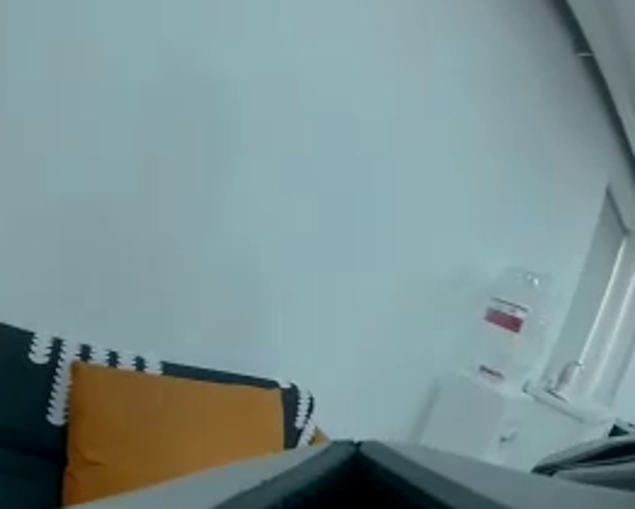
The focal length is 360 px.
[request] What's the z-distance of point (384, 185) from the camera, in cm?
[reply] Approximately 120.0 centimeters.
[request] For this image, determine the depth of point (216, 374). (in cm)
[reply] Looks like 99.8 centimeters.
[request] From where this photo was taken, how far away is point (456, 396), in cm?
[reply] About 139.4 centimeters from the camera.
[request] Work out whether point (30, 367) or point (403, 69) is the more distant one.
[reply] Point (403, 69) sits farther back.
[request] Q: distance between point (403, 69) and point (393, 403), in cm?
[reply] I get 129.2 centimeters.
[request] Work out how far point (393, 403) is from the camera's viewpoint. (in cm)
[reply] Looks like 142.9 centimeters.
